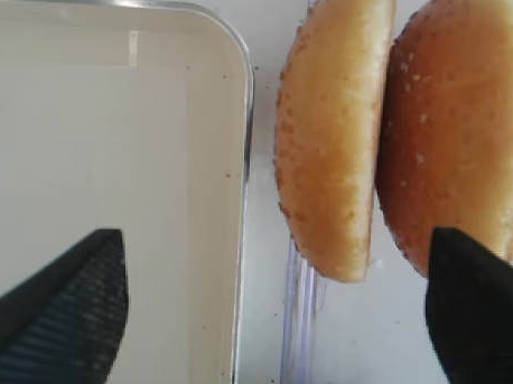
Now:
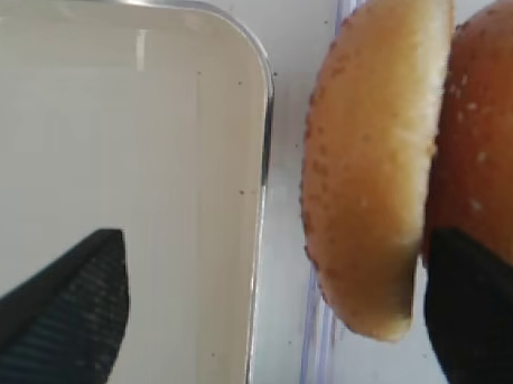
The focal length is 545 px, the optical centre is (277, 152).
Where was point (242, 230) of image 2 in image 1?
[229, 210]
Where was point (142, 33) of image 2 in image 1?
[135, 33]
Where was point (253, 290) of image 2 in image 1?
[240, 266]
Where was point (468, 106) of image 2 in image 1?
[414, 78]
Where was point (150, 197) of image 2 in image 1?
[145, 182]
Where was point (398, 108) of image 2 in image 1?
[348, 72]
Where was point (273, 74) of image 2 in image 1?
[255, 68]
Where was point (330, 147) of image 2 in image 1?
[296, 108]
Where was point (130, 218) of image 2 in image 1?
[126, 202]
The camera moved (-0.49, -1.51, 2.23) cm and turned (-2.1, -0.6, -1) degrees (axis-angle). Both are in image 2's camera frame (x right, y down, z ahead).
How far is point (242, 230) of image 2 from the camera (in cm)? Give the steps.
In image 1: (229, 210)
Lens distortion: small
Corrected for the turn = (229, 210) rotated by (2.1, 0.6, 1) degrees = (234, 189)
Parallax in y = 189 − 230 = -41 px
Pixels from centre = 189 − 152 = 37 px
Depth = (focal length × move down − pixels from centre × move ahead) / parallax = (545 × (-1.51) − 37 × 2.23) / (-41) = (-822.95 − 82.51) / (-41) = -905.46 / (-41) = 22.1 cm
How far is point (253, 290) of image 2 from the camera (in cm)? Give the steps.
In image 1: (240, 266)
Lens distortion: small
Corrected for the turn = (240, 266) rotated by (2.1, 0.6, 1) degrees = (244, 245)
Parallax in y = 245 − 290 = -45 px
Pixels from centre = 245 − 152 = 93 px
Depth = (focal length × move down − pixels from centre × move ahead) / parallax = (545 × (-1.51) − 93 × 2.23) / (-45) = (-822.95 − 207.39) / (-45) = -1030.34 / (-45) = 22.9 cm
